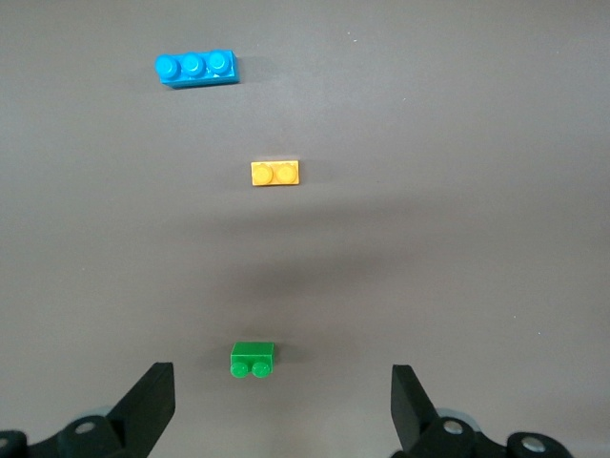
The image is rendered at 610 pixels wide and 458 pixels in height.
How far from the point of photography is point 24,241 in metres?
0.543

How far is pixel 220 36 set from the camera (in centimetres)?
48.2

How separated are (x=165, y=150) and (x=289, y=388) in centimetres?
42.2

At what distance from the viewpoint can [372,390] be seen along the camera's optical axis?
616 millimetres

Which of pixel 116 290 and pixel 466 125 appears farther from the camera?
pixel 116 290

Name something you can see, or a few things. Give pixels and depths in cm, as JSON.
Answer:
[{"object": "yellow block", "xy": [276, 174], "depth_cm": 48.7}, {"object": "green two-stud brick", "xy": [254, 360], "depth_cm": 55.4}, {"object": "blue three-stud brick", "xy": [196, 68], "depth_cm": 44.7}]

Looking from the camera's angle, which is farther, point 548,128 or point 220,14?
point 548,128

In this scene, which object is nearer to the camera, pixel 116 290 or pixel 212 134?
pixel 212 134

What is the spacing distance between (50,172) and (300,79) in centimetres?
37.7

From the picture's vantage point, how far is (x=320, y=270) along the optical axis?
563mm

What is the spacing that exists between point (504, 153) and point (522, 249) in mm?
151

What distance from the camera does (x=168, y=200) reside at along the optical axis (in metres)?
0.533

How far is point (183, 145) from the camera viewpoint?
515 mm

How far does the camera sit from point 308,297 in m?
0.573

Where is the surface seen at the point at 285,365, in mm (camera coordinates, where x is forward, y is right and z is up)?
(601, -37, -216)

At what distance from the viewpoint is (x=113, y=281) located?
561 mm

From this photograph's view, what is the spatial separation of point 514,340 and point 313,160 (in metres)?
0.437

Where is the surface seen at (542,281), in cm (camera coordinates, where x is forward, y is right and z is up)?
(57.4, 36.8, -7.6)
